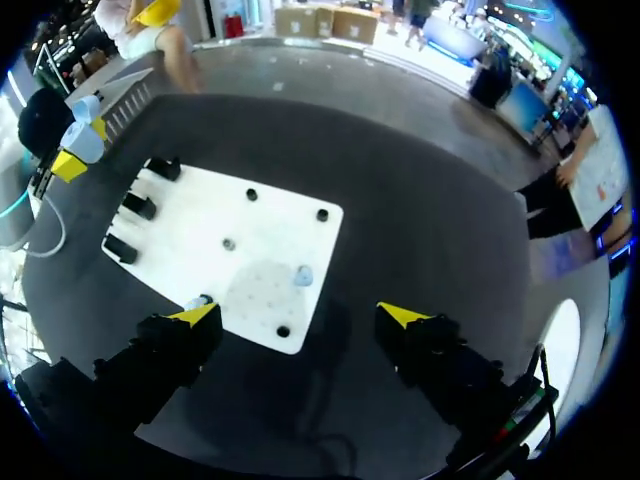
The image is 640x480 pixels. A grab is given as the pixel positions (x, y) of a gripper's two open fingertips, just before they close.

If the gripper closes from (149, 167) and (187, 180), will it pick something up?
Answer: Yes

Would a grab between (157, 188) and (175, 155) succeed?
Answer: Yes

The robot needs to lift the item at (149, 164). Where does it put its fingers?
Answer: [[147, 172], [188, 174]]

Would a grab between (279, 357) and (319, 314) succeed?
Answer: No

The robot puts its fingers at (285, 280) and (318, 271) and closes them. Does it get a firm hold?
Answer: Yes

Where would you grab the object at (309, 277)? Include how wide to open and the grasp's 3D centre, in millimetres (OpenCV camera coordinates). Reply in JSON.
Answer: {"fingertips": [[289, 268], [319, 293]], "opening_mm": 36, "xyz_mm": [-3, 43, 190]}

